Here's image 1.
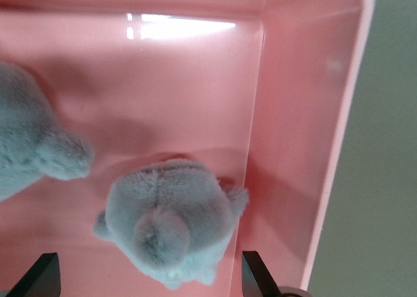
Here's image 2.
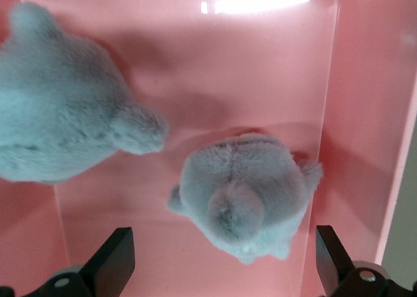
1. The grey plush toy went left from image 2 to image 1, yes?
yes
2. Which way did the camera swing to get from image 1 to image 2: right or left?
left
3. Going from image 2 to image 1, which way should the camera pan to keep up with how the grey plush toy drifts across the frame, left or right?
left
